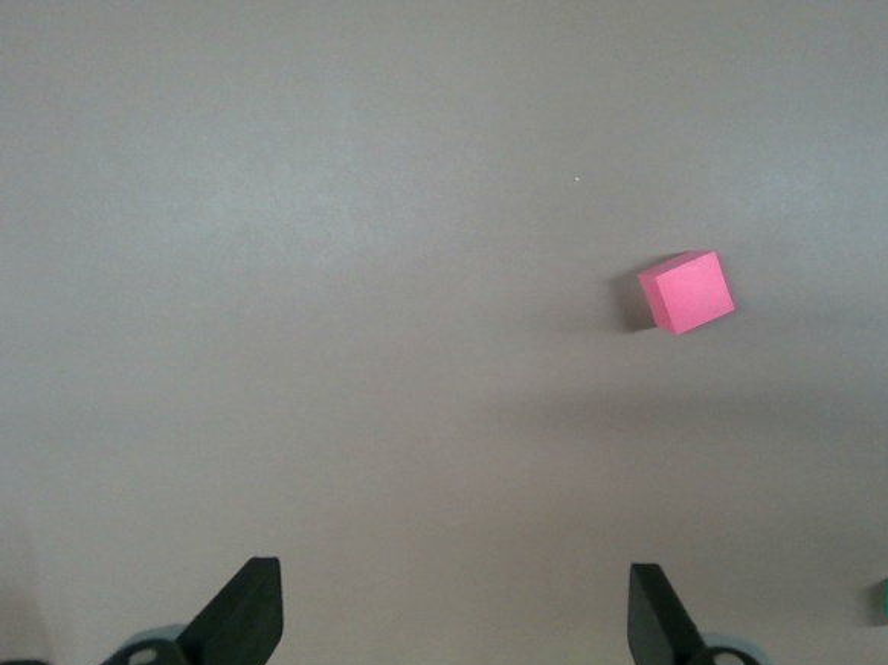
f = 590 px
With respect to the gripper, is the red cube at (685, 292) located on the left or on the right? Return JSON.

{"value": "right"}

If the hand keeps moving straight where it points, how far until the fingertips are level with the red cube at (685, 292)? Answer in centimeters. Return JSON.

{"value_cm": 39.3}

